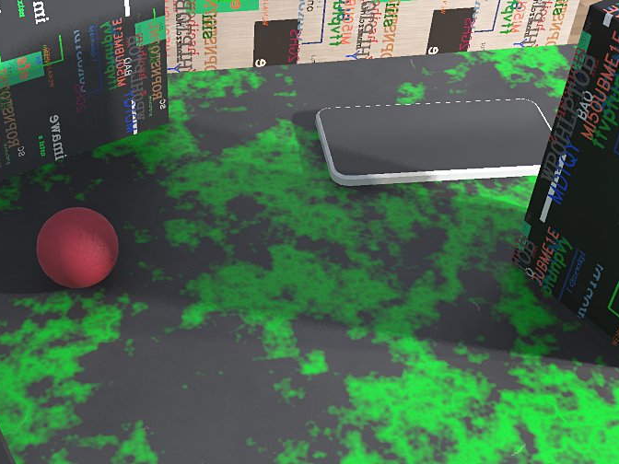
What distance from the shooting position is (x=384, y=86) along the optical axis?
2.189 feet

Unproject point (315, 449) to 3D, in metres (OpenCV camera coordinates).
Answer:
(0.003, 0.102, 0.443)

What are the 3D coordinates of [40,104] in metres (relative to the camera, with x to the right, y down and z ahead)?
(-0.158, -0.075, 0.548)

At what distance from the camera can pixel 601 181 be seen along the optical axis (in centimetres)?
46.8

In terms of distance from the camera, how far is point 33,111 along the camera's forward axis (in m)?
0.548

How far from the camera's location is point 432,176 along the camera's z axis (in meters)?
0.588

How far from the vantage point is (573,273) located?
50.7 cm

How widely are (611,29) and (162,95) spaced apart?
0.936 feet

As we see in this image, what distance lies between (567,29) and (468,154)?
47.0 cm

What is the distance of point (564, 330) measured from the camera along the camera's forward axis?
510mm

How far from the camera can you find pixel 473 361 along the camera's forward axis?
1.606 feet

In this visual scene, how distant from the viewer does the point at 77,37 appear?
53.6 centimetres

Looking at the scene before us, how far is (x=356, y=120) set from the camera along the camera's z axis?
0.621 meters

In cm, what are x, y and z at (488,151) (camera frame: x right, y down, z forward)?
(11.3, -5.1, 60.6)
